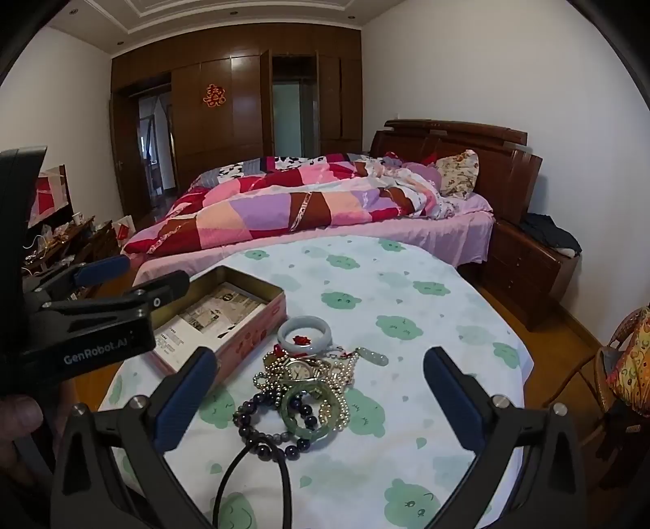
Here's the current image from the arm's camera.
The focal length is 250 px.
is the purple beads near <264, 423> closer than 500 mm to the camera yes
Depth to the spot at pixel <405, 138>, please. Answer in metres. 2.126
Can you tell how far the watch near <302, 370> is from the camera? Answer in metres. 0.278
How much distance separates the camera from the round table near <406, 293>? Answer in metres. 0.414
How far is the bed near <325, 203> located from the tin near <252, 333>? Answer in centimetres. 88.2
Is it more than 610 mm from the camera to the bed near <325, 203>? yes
